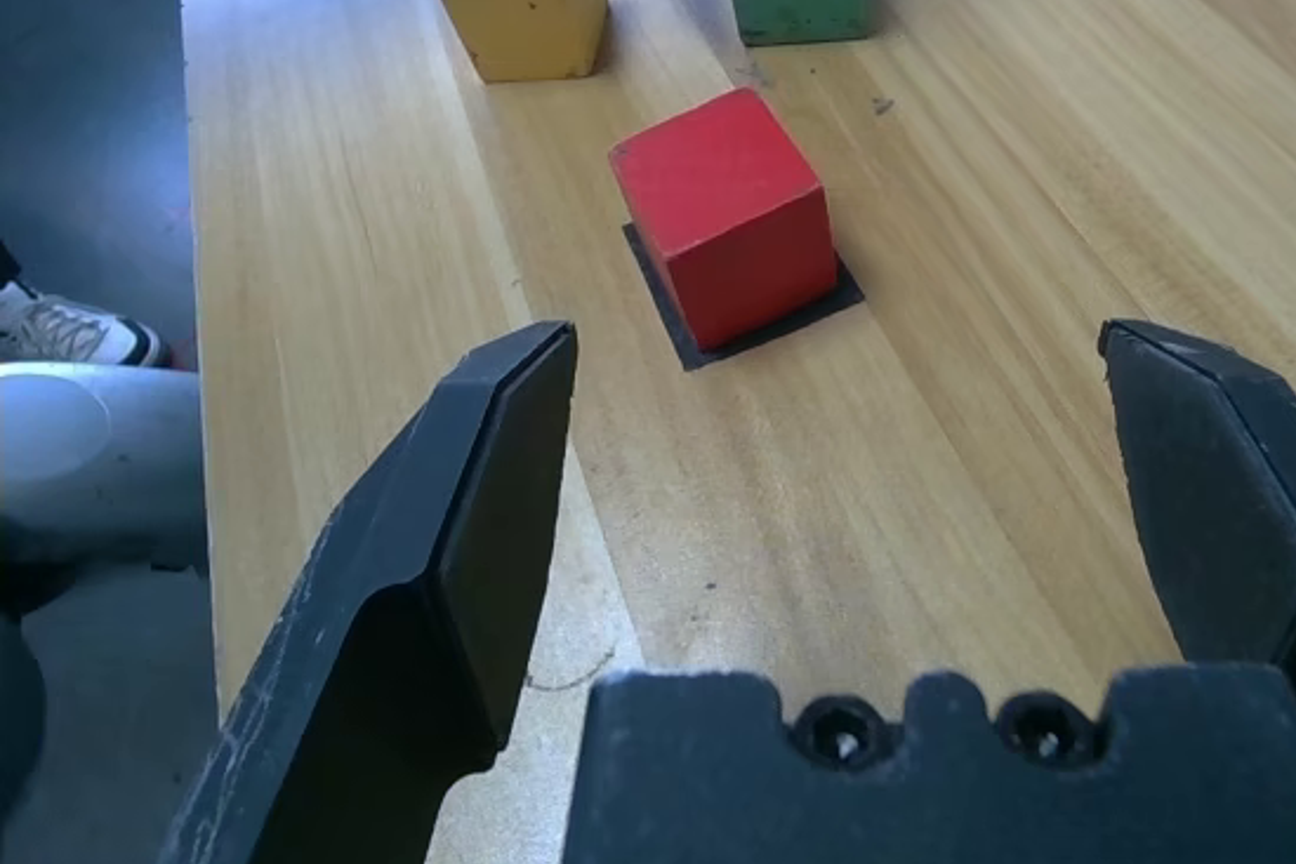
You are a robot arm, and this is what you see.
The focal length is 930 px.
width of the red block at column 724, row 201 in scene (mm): 41
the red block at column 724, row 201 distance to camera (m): 0.208
